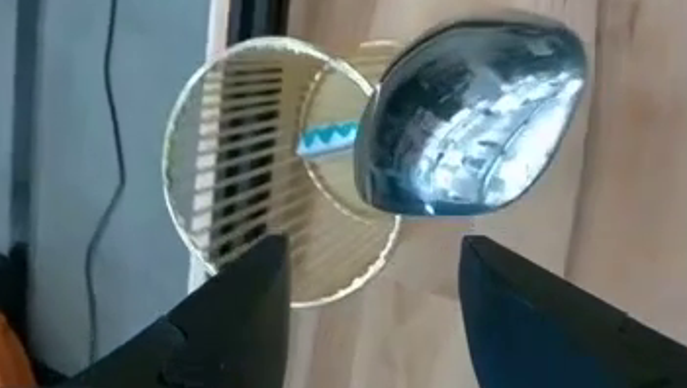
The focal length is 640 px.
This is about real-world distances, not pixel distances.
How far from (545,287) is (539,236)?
17.6 cm

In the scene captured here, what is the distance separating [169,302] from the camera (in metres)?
1.428

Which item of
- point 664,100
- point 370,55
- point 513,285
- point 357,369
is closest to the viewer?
point 513,285

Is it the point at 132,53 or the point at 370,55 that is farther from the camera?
the point at 132,53

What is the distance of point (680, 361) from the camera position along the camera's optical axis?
0.219 feet

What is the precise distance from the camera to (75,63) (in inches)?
54.85

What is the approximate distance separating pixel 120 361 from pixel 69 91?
4.929 feet

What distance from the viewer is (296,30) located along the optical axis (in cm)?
27.5

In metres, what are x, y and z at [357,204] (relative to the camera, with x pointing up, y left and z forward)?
(-0.004, -0.006, 0.279)

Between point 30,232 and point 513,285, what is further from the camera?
point 30,232

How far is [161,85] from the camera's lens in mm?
1309

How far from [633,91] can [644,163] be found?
0.088ft

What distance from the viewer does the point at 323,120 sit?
0.911ft

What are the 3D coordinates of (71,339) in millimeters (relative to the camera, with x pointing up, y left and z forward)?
(-366, 686, 1591)

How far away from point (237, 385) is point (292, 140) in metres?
0.221

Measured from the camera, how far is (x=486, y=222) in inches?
10.29

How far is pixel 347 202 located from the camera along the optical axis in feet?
0.923

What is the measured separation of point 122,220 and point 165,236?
0.408 ft

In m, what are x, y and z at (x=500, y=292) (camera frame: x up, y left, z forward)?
(-0.013, -0.021, 0.088)

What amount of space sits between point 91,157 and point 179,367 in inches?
58.44

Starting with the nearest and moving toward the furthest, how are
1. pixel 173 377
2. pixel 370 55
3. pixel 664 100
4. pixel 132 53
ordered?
1. pixel 173 377
2. pixel 664 100
3. pixel 370 55
4. pixel 132 53

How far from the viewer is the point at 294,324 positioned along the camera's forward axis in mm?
308

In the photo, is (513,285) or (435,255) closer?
(513,285)
